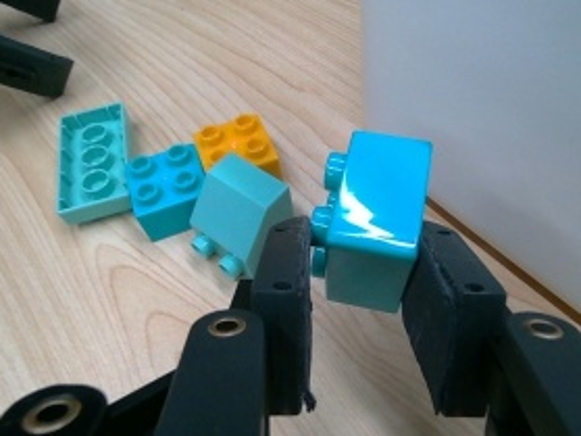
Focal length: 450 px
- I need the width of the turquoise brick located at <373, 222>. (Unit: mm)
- 19 millimeters
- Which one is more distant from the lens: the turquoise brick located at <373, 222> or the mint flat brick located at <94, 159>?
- the mint flat brick
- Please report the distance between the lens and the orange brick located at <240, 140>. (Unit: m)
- 0.199 meters
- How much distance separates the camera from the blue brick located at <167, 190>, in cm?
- 18.7 centimeters
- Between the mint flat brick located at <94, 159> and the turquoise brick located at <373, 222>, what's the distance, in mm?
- 175 millimeters
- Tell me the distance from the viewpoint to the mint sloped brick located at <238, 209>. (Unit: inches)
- 6.6 inches
